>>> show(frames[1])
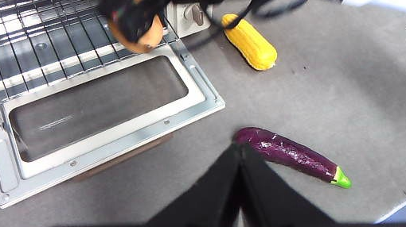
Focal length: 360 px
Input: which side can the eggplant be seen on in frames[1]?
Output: right
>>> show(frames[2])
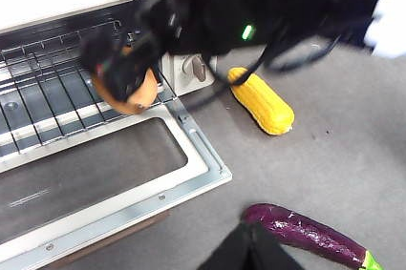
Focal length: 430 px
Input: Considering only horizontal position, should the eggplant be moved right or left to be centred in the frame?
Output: left
